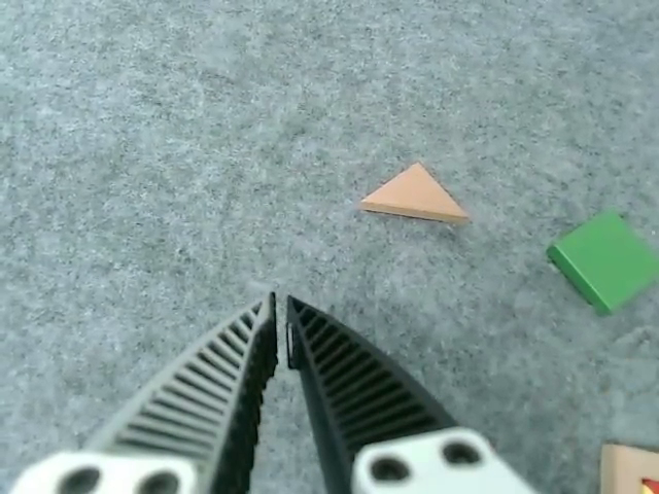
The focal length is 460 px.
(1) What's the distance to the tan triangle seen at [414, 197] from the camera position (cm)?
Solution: Looks like 19.4 cm.
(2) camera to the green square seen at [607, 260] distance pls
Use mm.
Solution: About 183 mm from the camera.
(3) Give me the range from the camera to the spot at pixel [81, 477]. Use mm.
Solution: Estimated at 71 mm.
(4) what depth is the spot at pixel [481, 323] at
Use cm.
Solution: Close to 17.5 cm.
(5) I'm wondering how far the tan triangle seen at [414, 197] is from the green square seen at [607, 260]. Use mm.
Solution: Just about 79 mm.
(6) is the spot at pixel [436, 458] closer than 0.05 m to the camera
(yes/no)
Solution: No
